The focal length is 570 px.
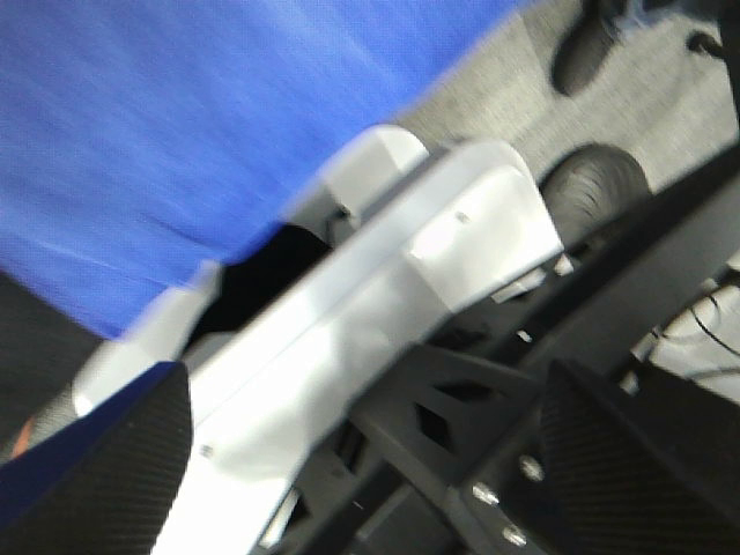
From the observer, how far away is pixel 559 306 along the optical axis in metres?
0.39

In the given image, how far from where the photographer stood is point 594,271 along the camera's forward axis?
1.278ft

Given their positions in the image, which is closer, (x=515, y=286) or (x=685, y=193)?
(x=685, y=193)

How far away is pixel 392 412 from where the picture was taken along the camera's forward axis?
0.41 meters

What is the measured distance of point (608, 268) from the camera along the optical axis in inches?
15.09

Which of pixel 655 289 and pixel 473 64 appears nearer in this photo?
pixel 655 289

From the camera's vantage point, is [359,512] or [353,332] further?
[353,332]

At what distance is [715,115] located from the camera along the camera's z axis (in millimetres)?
1424

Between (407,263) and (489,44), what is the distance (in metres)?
0.72

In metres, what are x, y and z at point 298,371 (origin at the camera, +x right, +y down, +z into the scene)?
(-0.058, 0.101, 0.482)

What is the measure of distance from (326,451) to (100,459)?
0.42 m

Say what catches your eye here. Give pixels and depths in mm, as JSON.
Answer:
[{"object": "towel", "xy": [175, 139], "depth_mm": 205}]

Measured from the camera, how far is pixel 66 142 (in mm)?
188

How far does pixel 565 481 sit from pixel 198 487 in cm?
42.9

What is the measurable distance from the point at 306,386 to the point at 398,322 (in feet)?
0.32

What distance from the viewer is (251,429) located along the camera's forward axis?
0.48m

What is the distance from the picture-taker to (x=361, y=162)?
1.959ft

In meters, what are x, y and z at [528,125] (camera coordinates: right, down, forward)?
(0.332, -0.261, 1.180)
